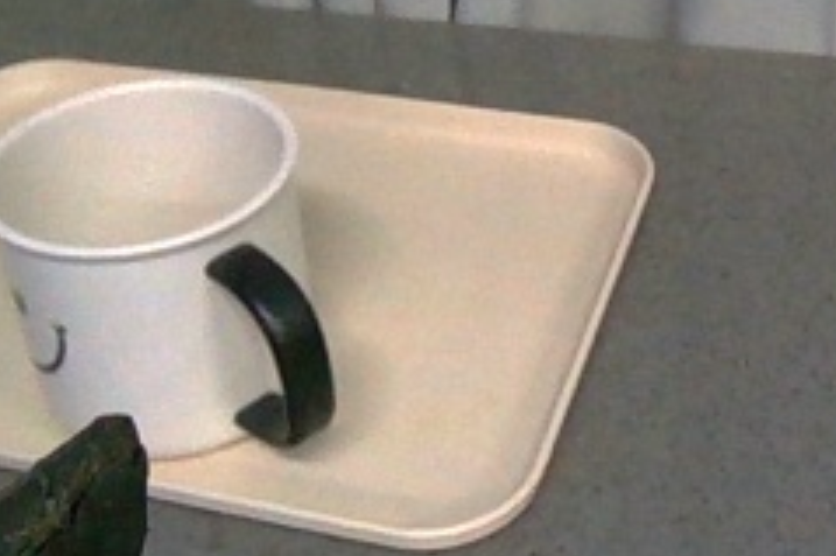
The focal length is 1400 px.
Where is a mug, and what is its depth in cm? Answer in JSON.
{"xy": [138, 204], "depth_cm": 45.8}
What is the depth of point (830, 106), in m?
0.62
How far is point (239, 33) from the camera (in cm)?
68.7
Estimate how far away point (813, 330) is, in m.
0.49
